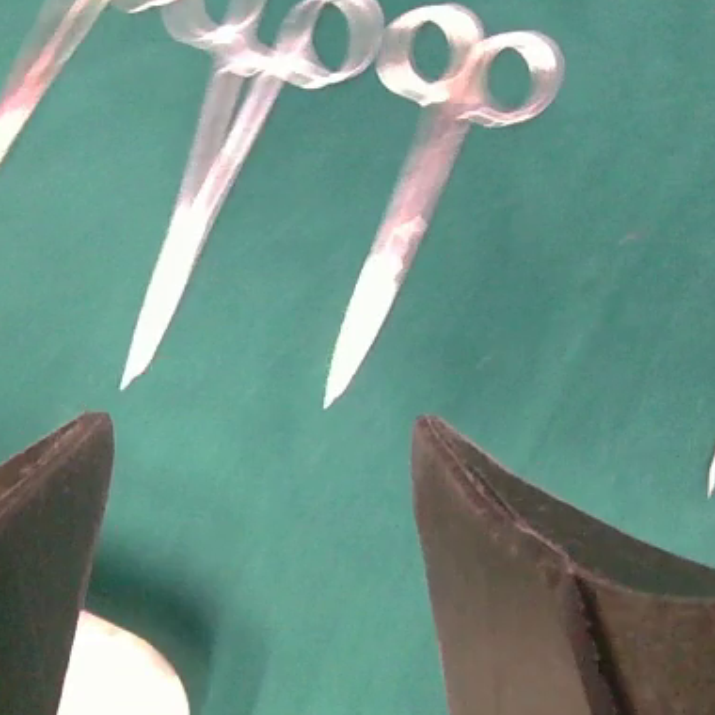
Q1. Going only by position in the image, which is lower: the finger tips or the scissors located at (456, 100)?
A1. In the image, the finger tips appear lower than the scissors located at (456, 100).

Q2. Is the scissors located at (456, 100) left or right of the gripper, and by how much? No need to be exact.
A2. The arm's lateral step to align the jaws with the scissors located at (456, 100) is 6 cm to the right.

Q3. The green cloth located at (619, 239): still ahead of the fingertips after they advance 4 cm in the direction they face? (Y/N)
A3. Y

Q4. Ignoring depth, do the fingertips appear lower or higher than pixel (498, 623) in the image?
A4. In the image, the fingertips appear higher than pixel (498, 623).

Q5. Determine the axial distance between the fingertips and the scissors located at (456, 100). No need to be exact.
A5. Ignoring sideways offset, the scissors located at (456, 100) are ahead of the fingertips along the tool axis by 14 cm.

